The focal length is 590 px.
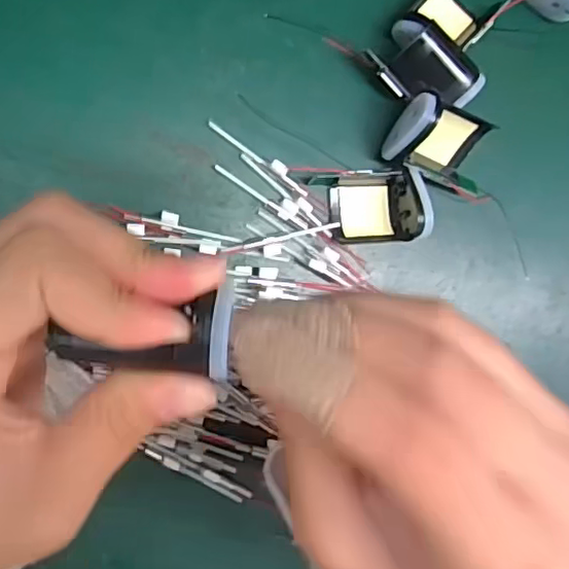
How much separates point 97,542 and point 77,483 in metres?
0.172

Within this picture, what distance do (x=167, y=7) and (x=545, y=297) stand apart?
0.793 ft

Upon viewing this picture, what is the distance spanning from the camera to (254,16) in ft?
0.932

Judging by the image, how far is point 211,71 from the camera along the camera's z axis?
11.00 inches

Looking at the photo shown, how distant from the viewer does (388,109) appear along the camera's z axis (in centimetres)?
30.0

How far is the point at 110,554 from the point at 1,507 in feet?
0.569

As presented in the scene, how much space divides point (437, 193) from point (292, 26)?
0.113 m

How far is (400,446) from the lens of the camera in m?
0.125

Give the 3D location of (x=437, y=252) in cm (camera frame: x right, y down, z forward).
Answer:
(7.4, -1.9, 32.0)

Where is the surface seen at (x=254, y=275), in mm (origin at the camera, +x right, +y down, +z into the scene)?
(-17, -6, 289)

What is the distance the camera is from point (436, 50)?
0.284 meters

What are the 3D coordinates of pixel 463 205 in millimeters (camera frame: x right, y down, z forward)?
(87, -43, 321)

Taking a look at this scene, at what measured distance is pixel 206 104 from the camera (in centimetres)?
28.0

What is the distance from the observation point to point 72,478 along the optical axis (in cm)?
13.6

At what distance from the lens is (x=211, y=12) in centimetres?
27.7

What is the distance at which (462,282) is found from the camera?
0.324 meters

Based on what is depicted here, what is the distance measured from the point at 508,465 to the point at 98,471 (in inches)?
3.52
